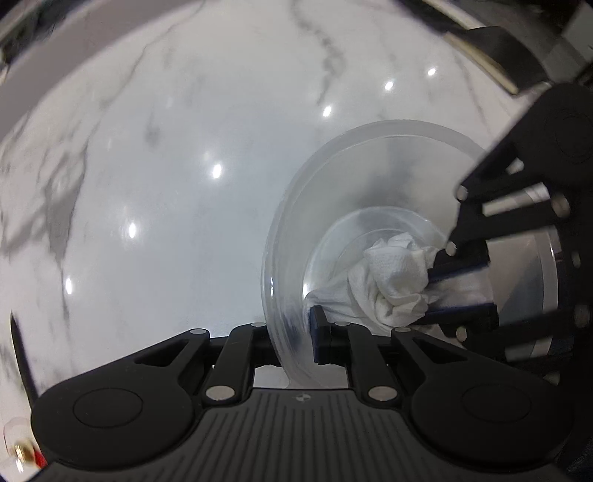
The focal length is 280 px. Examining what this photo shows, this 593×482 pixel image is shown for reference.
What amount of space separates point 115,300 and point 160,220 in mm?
59

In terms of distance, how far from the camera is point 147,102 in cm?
19.5

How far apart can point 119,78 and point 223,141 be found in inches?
7.00

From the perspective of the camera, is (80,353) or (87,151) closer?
(80,353)

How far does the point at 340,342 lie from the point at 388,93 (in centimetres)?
21.4

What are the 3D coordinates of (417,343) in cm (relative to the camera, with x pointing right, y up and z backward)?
(3.9, -3.2, -8.4)

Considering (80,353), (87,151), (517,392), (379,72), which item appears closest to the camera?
(517,392)

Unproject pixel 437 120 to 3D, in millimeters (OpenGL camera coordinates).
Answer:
(118, 111, -202)

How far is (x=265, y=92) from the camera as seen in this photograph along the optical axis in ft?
0.661

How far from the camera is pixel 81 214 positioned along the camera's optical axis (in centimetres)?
15.8

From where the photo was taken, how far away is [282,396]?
0.061 m

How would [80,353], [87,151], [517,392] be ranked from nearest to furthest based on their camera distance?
[517,392], [80,353], [87,151]

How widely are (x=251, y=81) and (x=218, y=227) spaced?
13.8 cm

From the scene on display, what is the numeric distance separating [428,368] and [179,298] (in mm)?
134

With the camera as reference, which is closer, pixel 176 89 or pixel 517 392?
pixel 517 392

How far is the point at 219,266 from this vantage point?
6.15 inches

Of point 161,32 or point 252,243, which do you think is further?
point 161,32

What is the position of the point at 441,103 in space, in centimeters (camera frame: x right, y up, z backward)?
(13.1, 13.6, -21.0)

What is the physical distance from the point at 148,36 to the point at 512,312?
478 millimetres

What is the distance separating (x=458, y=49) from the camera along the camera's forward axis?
0.248 meters

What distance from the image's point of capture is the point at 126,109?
0.192 metres

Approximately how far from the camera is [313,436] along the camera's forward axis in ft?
0.156

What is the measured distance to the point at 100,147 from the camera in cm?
17.7
